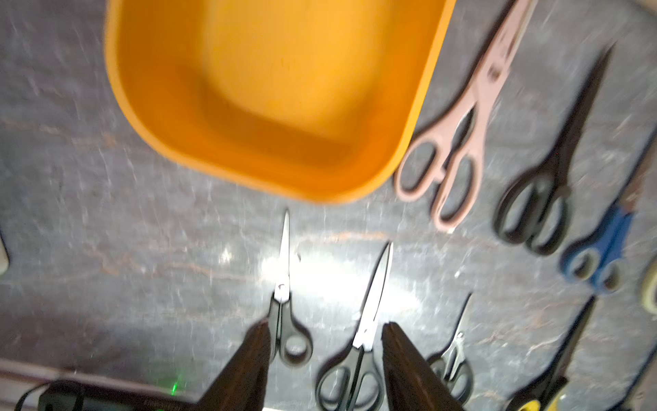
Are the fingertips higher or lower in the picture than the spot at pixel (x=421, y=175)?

lower

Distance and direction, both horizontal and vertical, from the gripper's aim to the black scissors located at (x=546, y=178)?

right by 7.5 inches, up by 0.6 inches

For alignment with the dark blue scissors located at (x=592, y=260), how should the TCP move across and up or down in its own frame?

right by 10.1 inches, down by 2.3 inches

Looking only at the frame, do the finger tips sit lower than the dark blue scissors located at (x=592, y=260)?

yes

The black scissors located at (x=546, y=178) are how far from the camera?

7.9 inches

